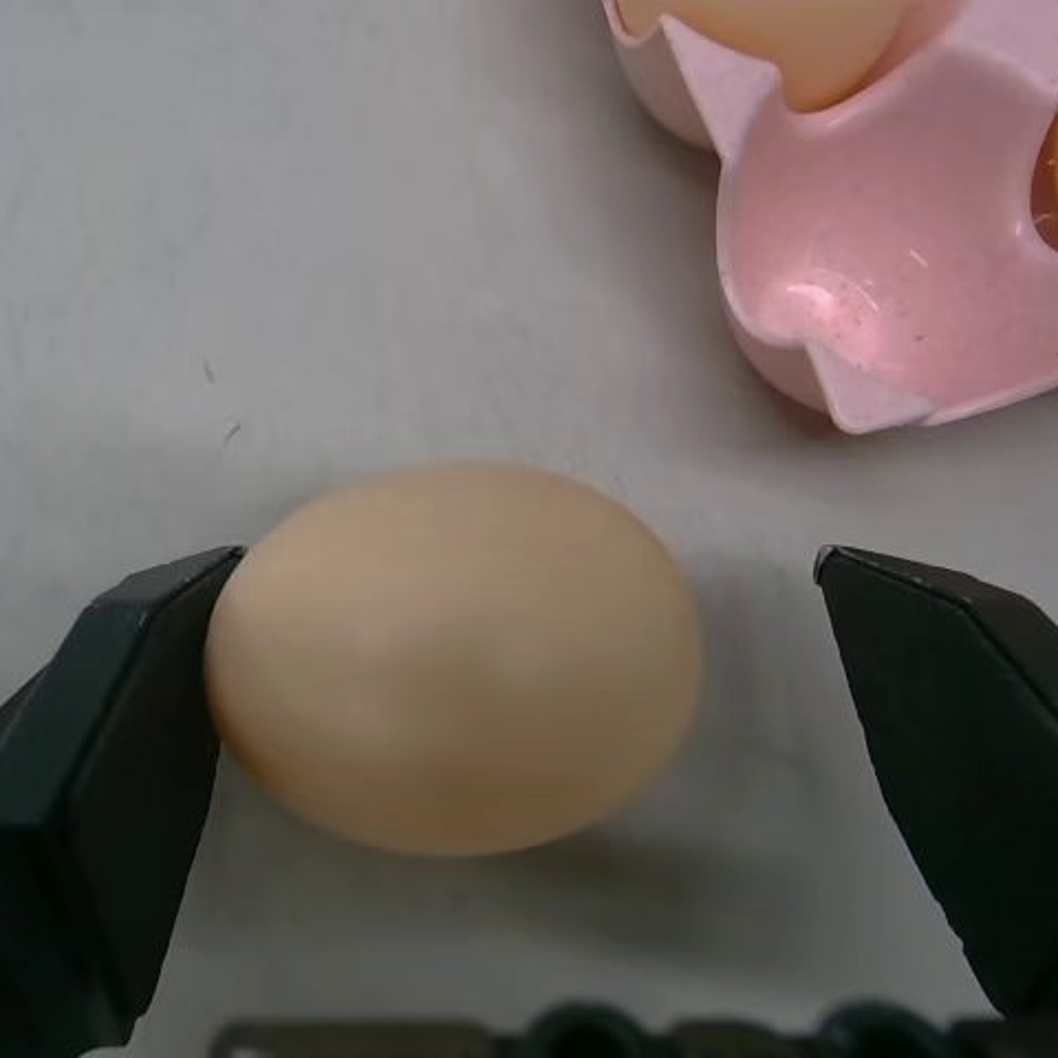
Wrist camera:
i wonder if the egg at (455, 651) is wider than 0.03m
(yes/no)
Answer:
yes
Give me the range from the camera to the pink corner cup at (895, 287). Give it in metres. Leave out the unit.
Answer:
0.125
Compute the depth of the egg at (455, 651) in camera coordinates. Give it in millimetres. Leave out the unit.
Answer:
74
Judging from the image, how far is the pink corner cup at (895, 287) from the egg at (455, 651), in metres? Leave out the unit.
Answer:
0.093
